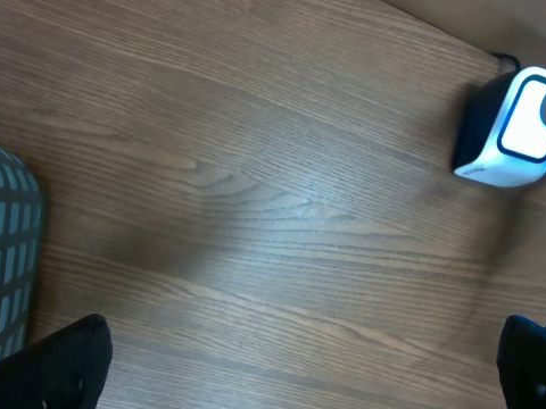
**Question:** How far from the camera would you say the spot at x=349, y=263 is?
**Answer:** 42 cm

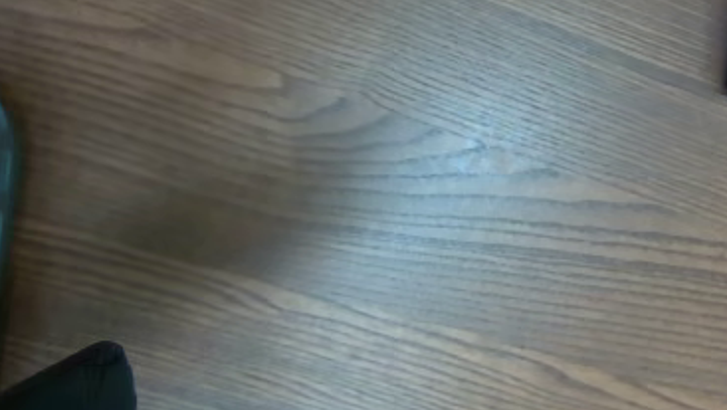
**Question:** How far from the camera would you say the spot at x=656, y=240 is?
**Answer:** 42 cm

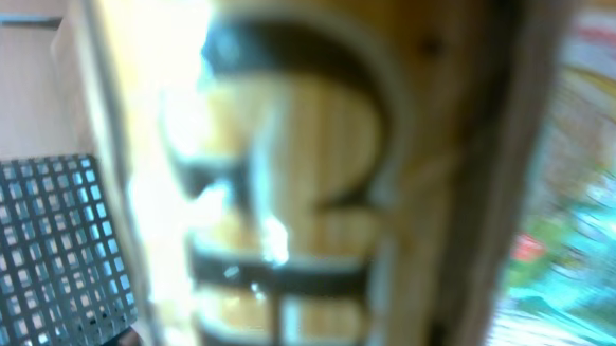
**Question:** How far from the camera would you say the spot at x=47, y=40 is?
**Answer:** 90 cm

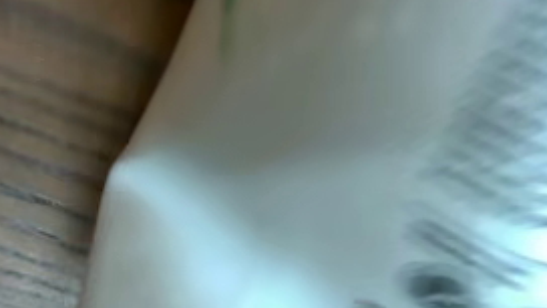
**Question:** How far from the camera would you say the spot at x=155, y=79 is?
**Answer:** 10 cm

